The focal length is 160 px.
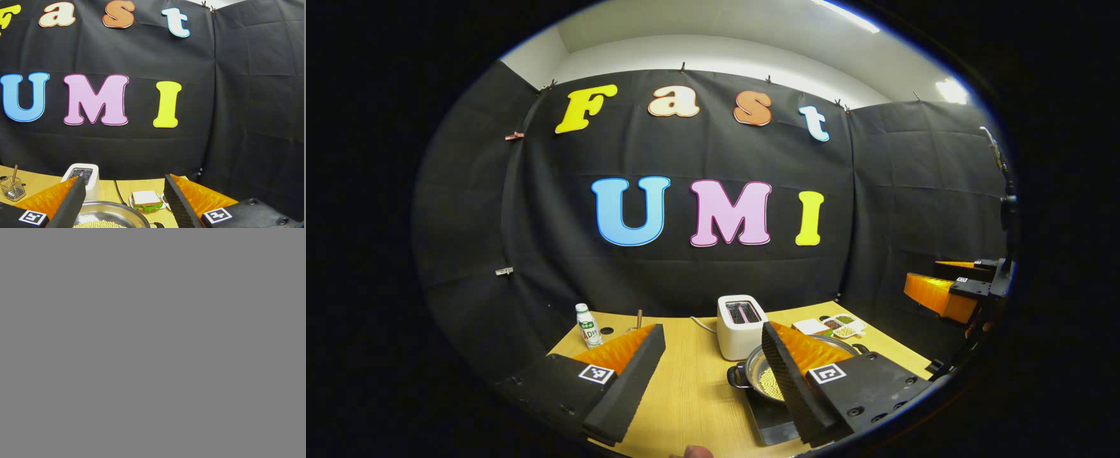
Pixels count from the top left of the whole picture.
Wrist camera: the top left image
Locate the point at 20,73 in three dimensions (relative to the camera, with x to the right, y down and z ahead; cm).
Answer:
(-74.3, -26.4, 66.9)

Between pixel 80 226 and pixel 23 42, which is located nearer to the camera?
pixel 80 226

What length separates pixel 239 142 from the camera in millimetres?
944

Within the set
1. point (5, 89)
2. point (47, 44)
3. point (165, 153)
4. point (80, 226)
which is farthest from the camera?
point (165, 153)

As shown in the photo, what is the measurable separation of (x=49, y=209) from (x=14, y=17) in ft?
4.11

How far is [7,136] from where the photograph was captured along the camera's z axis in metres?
0.67

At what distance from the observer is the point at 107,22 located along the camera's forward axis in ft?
2.82

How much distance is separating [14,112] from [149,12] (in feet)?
3.85

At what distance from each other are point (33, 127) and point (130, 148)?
0.61 metres

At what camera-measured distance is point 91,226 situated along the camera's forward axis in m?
0.36

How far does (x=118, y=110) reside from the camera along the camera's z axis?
91.4cm

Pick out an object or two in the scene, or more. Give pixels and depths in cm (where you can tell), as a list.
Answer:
- plate (131, 204)
- utensil (12, 187): 42.2 cm

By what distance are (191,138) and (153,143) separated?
274 millimetres

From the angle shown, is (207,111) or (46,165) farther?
(207,111)

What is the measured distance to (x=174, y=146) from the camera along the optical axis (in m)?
1.05

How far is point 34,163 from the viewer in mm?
757

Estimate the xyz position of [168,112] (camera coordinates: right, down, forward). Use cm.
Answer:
(10.6, -1.2, 101.4)

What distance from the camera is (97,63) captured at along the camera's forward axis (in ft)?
2.80
